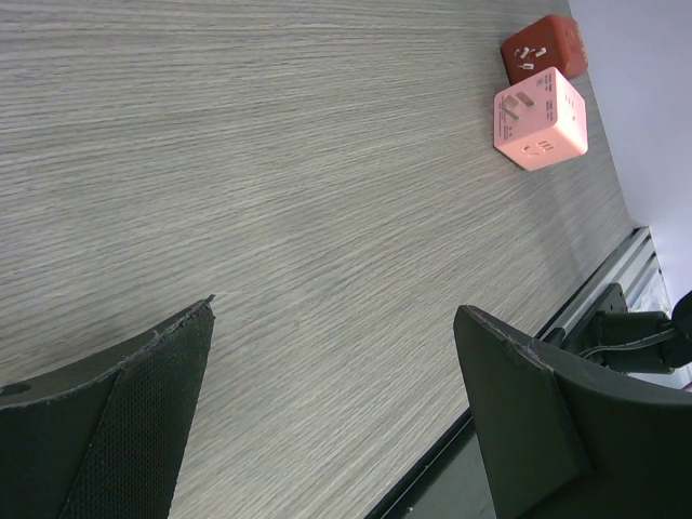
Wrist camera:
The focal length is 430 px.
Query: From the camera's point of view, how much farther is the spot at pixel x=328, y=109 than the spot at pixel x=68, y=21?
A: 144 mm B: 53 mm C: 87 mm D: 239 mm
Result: C
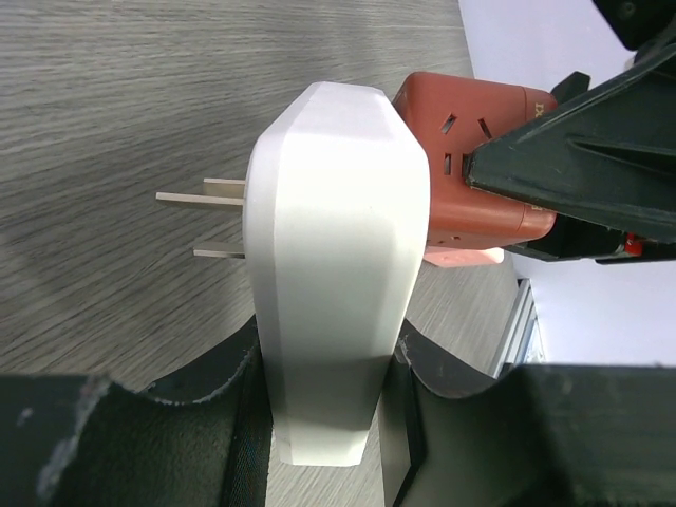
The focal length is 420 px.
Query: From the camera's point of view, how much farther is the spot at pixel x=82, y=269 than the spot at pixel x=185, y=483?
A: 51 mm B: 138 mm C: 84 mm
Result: C
